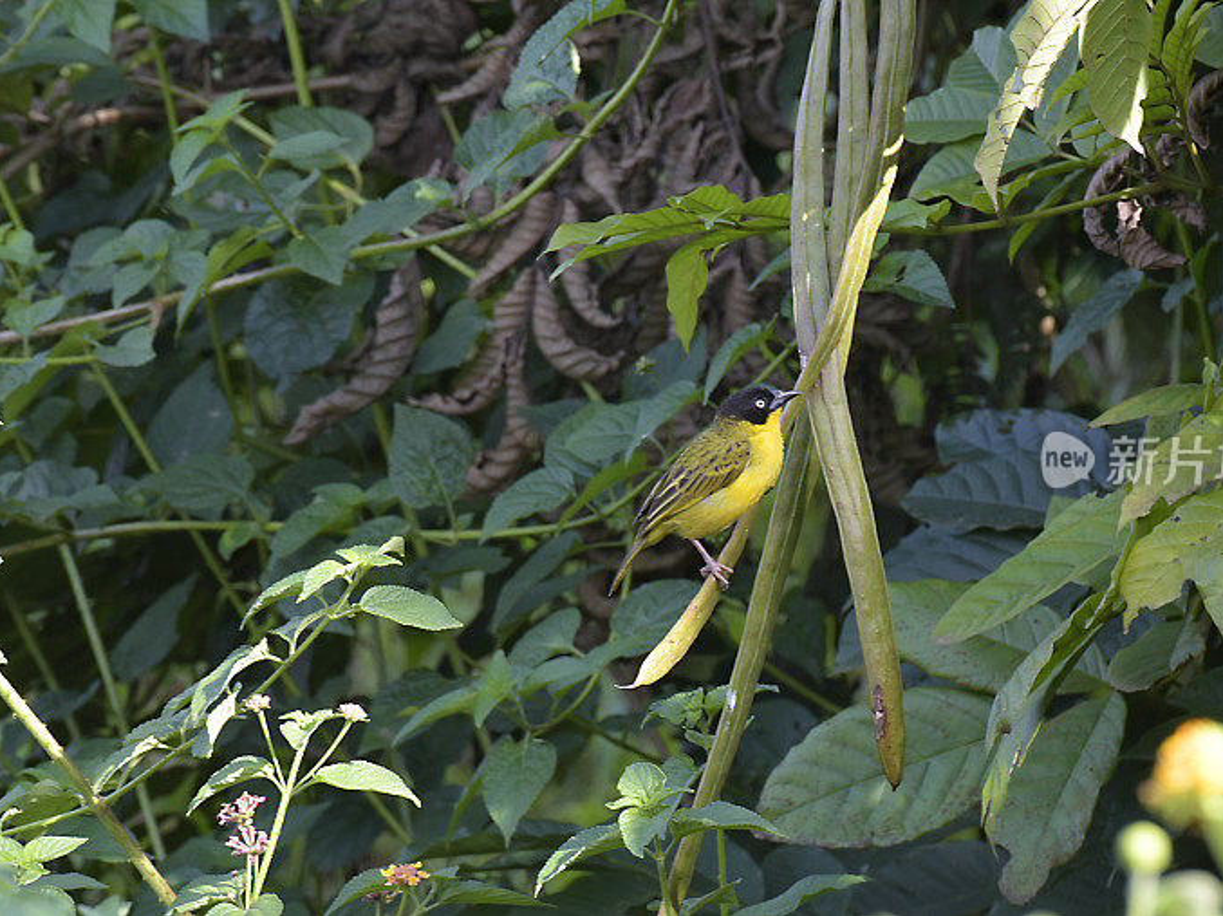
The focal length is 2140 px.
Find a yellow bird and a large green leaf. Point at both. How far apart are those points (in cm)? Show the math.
Yellow bird: pixel (716, 477), depth ≈ 109.5 cm
Large green leaf: pixel (858, 785), depth ≈ 122.9 cm
Difference across the image ≈ 19.5 cm
Depth difference = 122.9 - 109.5 = 13.4 cm
Total distance = √(difference across the image² + depth difference²) = √(19.5² + 13.4²) = 23.7 cm
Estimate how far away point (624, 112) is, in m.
1.65
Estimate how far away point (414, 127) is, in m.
1.82
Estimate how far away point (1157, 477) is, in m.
1.11
